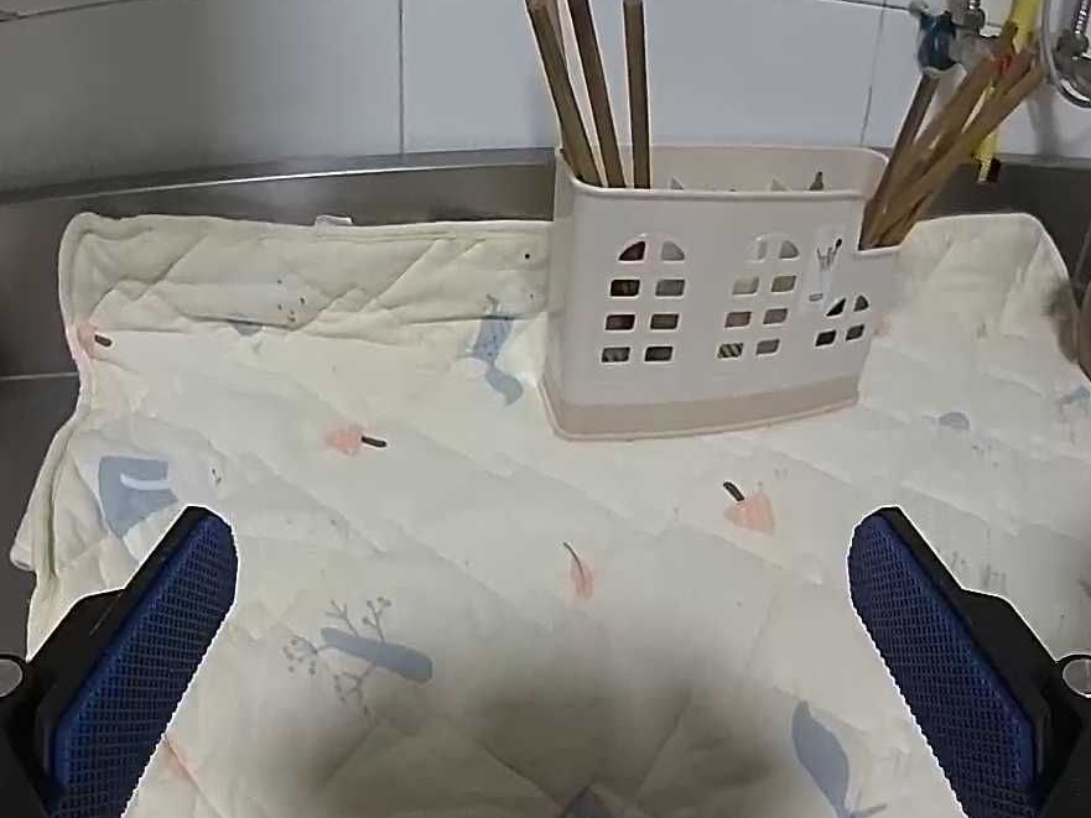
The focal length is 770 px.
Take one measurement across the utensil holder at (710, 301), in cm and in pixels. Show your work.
Actual size ≈ 15.5 cm
Edges: (718, 430), (724, 146)
Size in the image = sqrt((724 - 718)^2 + (430 - 146)^2) = 284 px
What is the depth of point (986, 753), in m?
0.064
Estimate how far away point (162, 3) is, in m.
0.370
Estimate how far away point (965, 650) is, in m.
0.073
